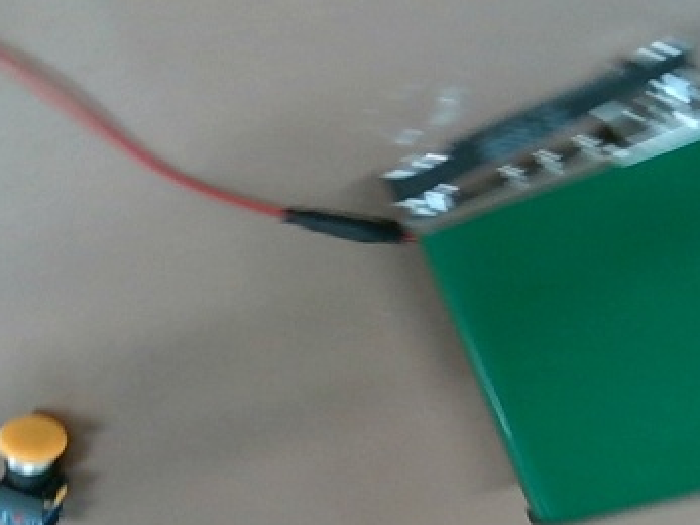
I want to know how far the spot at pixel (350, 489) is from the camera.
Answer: 44 cm
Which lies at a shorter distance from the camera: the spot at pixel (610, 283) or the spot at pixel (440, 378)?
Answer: The spot at pixel (610, 283)
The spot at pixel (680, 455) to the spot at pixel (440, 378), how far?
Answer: 12 cm
